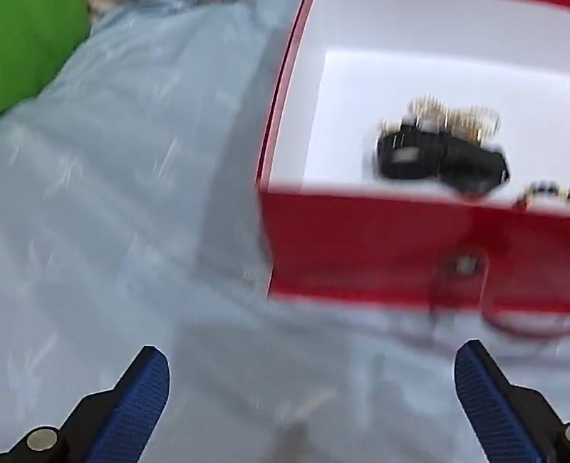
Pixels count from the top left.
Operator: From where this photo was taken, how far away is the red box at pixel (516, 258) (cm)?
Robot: The red box at pixel (516, 258) sits about 18.6 cm away.
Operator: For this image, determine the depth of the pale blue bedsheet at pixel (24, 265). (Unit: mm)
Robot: Approximately 273 mm.
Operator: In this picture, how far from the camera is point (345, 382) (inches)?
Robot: Point (345, 382) sits about 8.4 in away.
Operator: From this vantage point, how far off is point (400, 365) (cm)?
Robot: It's about 21.5 cm away.
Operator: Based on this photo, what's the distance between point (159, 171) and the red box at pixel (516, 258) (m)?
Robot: It comes to 0.246 m.
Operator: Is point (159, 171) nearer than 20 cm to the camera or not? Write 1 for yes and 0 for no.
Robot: 0
